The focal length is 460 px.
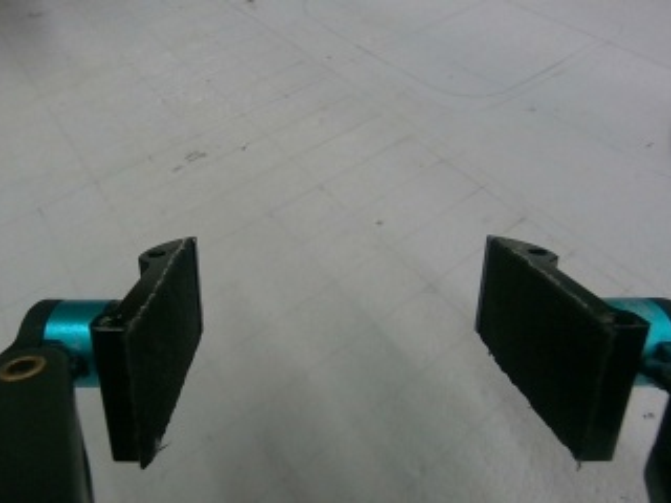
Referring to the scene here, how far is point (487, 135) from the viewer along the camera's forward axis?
0.650 feet

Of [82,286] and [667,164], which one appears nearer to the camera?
[82,286]

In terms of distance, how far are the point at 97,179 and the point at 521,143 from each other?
0.576 feet

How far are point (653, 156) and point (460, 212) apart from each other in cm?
8.5

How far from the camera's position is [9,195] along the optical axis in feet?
0.57

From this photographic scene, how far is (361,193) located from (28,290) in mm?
123

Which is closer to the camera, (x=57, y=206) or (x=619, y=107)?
(x=57, y=206)

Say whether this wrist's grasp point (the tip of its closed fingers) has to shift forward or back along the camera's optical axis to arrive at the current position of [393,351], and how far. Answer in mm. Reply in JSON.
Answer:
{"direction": "forward", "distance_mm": 24}

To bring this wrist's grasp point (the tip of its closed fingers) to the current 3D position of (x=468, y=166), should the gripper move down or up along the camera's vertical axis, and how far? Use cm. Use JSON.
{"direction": "up", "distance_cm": 4.0}

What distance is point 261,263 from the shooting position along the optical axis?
155 millimetres

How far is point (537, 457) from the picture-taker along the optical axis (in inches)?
4.70

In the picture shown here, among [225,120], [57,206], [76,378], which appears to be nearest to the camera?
[76,378]

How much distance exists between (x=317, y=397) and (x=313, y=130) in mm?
118

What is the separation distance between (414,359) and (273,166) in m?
0.10

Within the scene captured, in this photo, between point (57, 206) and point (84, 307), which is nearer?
point (84, 307)

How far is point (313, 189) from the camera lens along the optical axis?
0.581 ft

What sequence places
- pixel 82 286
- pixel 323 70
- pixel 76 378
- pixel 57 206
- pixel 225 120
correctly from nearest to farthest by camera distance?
1. pixel 76 378
2. pixel 82 286
3. pixel 57 206
4. pixel 225 120
5. pixel 323 70

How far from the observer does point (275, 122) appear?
7.99 inches

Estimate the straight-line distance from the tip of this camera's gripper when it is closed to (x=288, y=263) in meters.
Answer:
0.04

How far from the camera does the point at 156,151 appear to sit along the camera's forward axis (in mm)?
190

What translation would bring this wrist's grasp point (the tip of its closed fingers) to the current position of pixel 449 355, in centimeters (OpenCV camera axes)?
(3.5, 2.4, 2.3)

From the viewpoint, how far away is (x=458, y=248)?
16.0 centimetres

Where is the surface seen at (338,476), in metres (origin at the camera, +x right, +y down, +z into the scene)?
(0.001, 0.057, 0.114)

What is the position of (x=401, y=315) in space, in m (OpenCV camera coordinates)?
(0.020, 0.020, 0.144)

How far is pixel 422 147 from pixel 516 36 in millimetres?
109

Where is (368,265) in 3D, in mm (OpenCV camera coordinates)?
(11, 5, 155)

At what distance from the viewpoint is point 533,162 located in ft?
0.62
